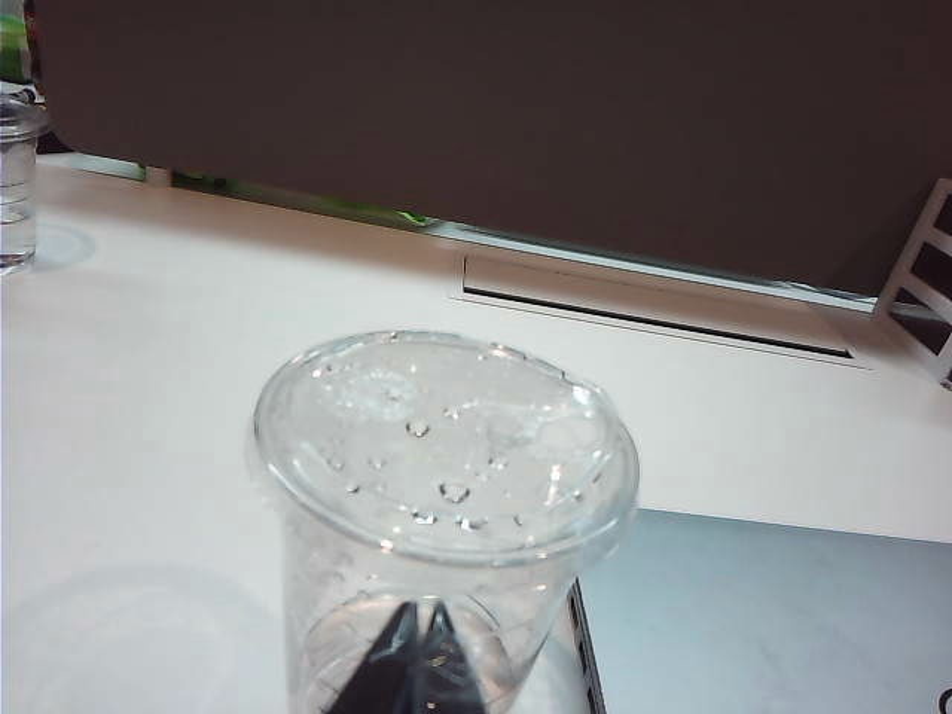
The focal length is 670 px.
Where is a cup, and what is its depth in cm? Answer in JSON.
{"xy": [21, 119], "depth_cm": 43.3}
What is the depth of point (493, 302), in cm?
58.8
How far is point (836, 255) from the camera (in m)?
0.713
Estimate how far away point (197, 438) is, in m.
0.359
